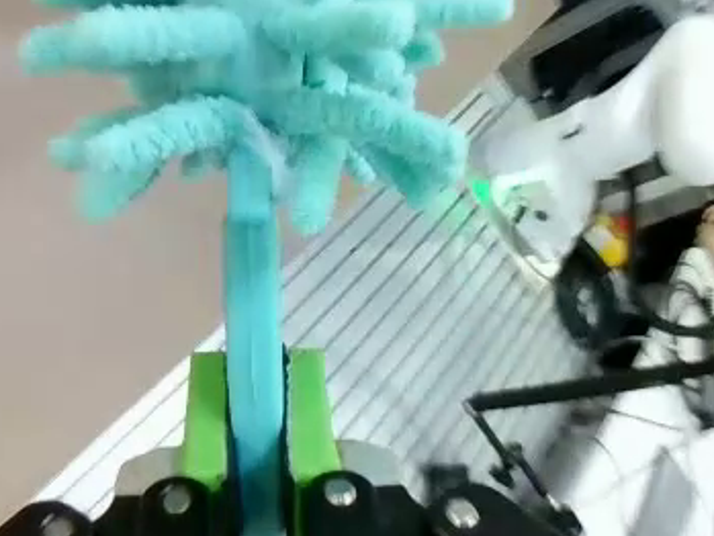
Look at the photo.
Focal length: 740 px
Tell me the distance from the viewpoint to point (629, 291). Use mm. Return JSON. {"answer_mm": 1204}
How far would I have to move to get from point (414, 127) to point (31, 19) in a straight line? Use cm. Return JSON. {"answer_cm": 57.3}
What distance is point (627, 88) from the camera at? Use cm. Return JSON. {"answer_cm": 95.0}
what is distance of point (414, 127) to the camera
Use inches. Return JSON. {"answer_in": 4.6}
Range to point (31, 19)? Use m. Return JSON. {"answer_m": 0.573}
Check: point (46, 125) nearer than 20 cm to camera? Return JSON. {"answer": false}
